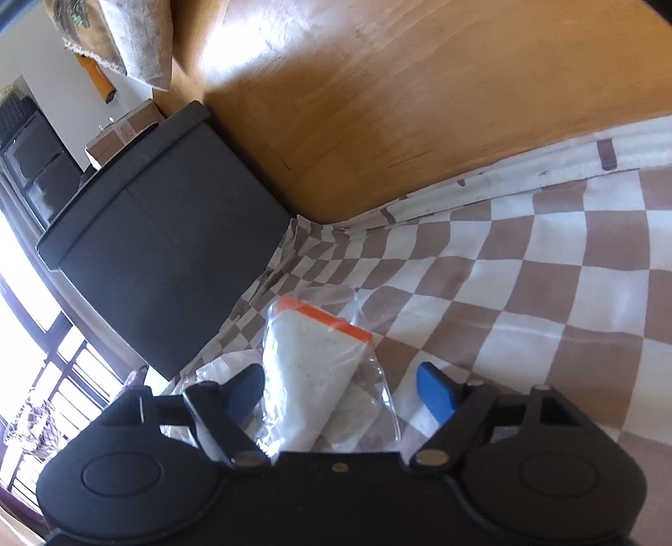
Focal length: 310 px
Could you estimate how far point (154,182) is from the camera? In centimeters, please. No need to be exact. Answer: 41 cm
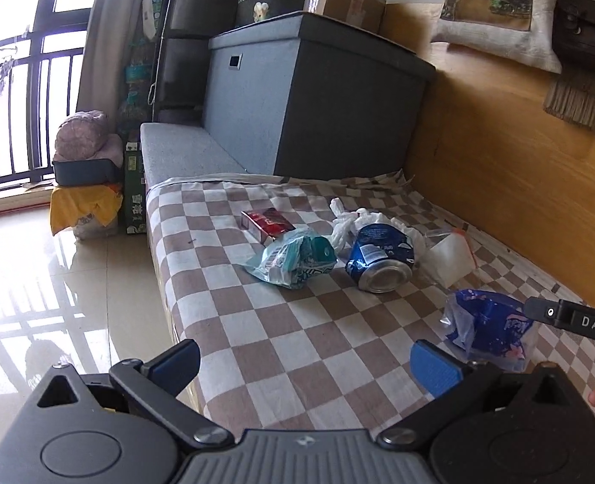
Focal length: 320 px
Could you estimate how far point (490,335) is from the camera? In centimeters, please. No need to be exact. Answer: 30 cm
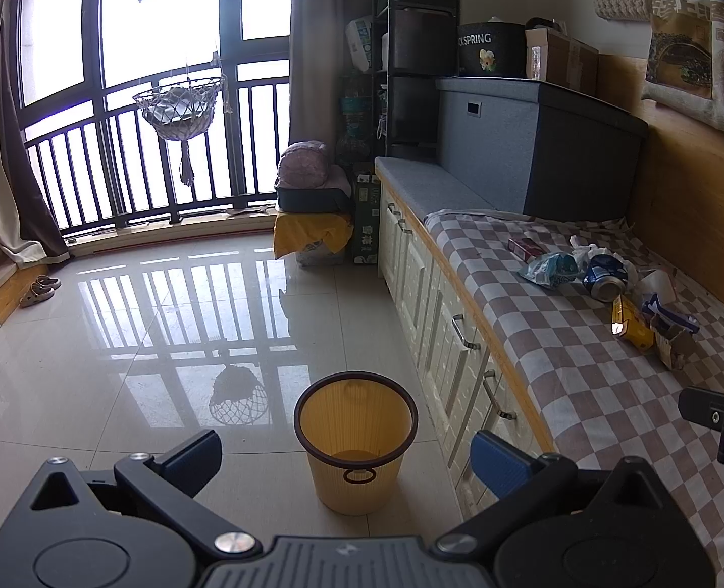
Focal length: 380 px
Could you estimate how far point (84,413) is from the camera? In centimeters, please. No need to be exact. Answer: 96 cm
